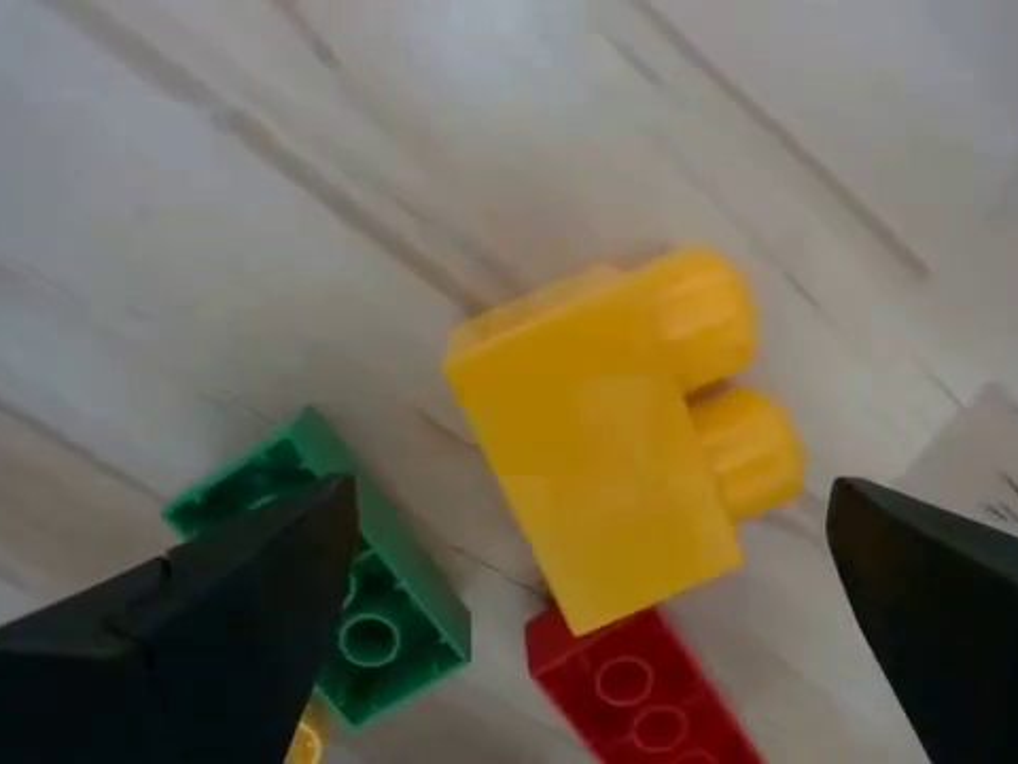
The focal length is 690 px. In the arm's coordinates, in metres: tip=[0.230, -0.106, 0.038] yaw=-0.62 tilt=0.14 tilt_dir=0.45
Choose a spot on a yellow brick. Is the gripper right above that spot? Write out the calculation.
Yellow brick: pixel (618, 436)
Going straight down, the gripper lands at: (582, 457)
Gap right in the image ~ 0.007 m
Gap up in the image ~ 0.004 m
Image right, in the arm's axes = (cos(yaw), sin(yaw)) = (cos(-0.62), sin(-0.62)) = (0.814, -0.581)
Image up, in the arm's axes = (-sin(yaw), cos(yaw)) = (0.581, 0.814)
Move = gap right * image right + gap up * image up = 0.007 * (0.814, -0.581) + 0.004 * (0.581, 0.814) = (0.008, -0.001) m
Goal = tip + move = (0.230, -0.106) + (0.008, -0.001) = (0.238, -0.107) m
Length of the move = sqrt(0.008**2 + (-0.001)**2) = 0.008 m
Lined up (within 0.02 m)? 0.008 < 0.02, so yes
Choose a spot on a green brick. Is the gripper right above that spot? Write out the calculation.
Green brick: pixel (408, 599)
Going straight down, the gripper lands at: (582, 457)
Gap right in the image ~ -0.036 m
Gap up in the image ~ -0.038 m
Image right, in the arm's axes = (cos(yaw), sin(yaw)) = (cos(-0.62), sin(-0.62)) = (0.814, -0.581)
Image up, in the arm's axes = (-sin(yaw), cos(yaw)) = (0.581, 0.814)
Move = gap right * image right + gap up * image up = -0.036 * (0.814, -0.581) + (-0.038) * (0.581, 0.814) = (-0.051, -0.010) m
Goal = tip + move = (0.230, -0.106) + (-0.051, -0.010) = (0.179, -0.116) m
Length of the move = sqrt((-0.051)**2 + (-0.010)**2) = 0.052 m
Lined up (within 0.02 m)? 0.052 >= 0.02, so no
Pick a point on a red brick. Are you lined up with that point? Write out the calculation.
Red brick: pixel (643, 684)
Going straight down, the gripper lands at: (582, 457)
Gap right in the image ~ 0.016 m
Gap up in the image ~ -0.059 m
Image right, in the arm's axes = (cos(yaw), sin(yaw)) = (cos(-0.62), sin(-0.62)) = (0.814, -0.581)
Image up, in the arm's axes = (-sin(yaw), cos(yaw)) = (0.581, 0.814)
Move = gap right * image right + gap up * image up = 0.016 * (0.814, -0.581) + (-0.059) * (0.581, 0.814) = (-0.021, -0.057) m
Goal = tip + move = (0.230, -0.106) + (-0.021, -0.057) = (0.209, -0.163) m
Length of the move = sqrt((-0.021)**2 + (-0.057)**2) = 0.061 m
Lined up (within 0.02 m)? 0.061 >= 0.02, so no
